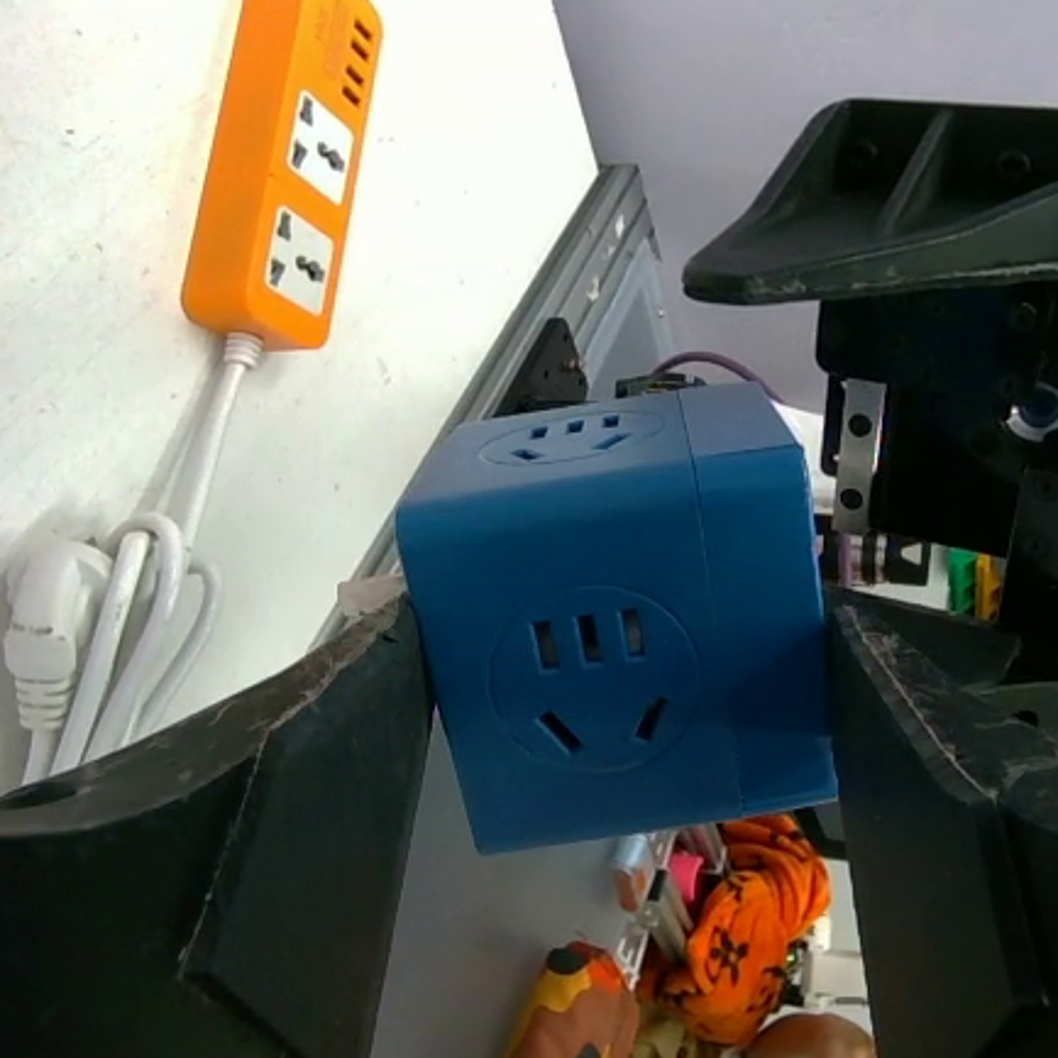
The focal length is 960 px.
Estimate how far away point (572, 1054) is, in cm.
64.2
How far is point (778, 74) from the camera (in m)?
0.69
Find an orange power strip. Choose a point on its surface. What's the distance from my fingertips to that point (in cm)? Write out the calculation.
Where the fingertips would meet: at (633, 625), depth ≈ 14.9 cm
Orange power strip: at (265, 252), depth ≈ 36.3 cm
Ahead = object depth - fingertip depth = 36.3 - 14.9 = 21.4 cm
Right of the fingertips ≈ -14.8 cm
Down from the fingertips ≈ -11.7 cm
Straight-line distance = √(ahead² + right² + down²) = √(21.4² + (-14.8)² + (-11.7)²) = 28.5 cm
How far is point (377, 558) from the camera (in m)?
0.49
